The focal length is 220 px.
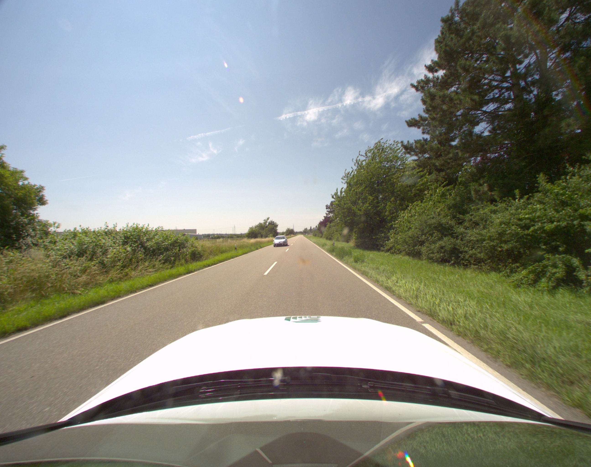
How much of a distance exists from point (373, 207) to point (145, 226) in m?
17.7

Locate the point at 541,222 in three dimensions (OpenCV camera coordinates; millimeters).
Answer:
(7039, -285, 6430)

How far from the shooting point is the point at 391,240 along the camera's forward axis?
53.2ft

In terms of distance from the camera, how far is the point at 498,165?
1034 centimetres

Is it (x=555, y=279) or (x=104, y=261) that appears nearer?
(x=555, y=279)

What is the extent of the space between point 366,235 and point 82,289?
2357 centimetres

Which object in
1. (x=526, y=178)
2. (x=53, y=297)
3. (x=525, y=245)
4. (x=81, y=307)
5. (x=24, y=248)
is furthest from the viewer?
(x=526, y=178)

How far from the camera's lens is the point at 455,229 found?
9669 millimetres

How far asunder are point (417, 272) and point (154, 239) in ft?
42.8

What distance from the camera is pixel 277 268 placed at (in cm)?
999

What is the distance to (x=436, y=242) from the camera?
10520 millimetres

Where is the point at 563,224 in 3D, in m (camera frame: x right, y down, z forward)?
(6.90, -0.19, 5.77)

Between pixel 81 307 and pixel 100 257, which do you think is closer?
pixel 81 307

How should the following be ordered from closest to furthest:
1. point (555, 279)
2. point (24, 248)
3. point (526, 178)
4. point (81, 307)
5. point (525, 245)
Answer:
point (81, 307) → point (555, 279) → point (525, 245) → point (24, 248) → point (526, 178)

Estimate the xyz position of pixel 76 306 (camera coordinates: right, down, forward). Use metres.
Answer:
(-5.28, 1.74, 5.22)

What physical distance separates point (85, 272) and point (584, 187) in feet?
53.0

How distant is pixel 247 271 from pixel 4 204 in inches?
405

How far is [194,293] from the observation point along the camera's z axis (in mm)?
6182

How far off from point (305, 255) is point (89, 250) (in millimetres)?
11233

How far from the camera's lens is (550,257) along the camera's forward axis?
599 cm

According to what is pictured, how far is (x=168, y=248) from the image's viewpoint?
1304 cm

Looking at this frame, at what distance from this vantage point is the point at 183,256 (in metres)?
13.9
